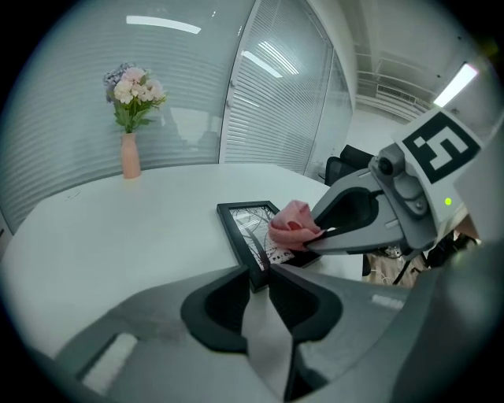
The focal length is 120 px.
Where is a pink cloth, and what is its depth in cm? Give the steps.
Location: (293, 227)
Opposite edges: (278, 211), (310, 240)
Size in pixels = √((310 − 278)² + (240 − 211)²) = 43 px
Actual size ≈ 4.4 cm
Depth = focal length × actual size ÷ size in pixels = 120 × 4.4 ÷ 43 = 12.3 cm
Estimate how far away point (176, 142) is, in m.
0.381
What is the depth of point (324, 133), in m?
1.226
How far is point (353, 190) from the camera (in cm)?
10.9
